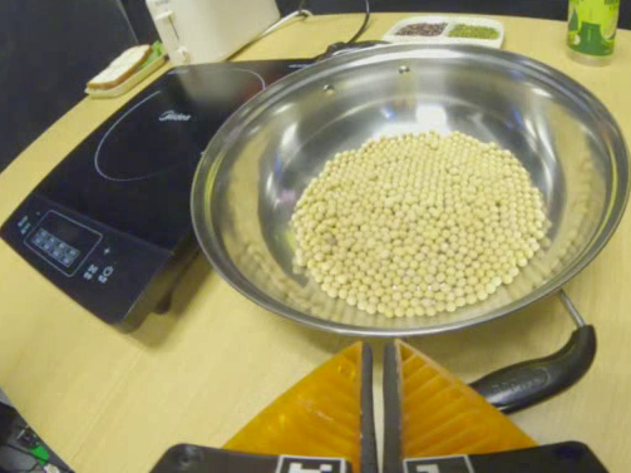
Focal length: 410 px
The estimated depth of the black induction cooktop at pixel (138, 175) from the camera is 0.352 m.
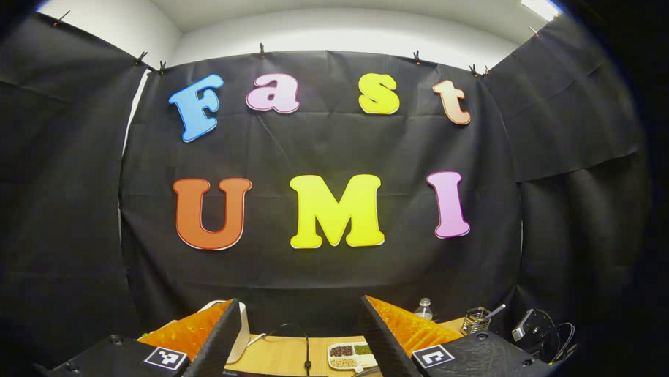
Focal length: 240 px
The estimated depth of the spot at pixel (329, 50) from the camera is 0.977 m.
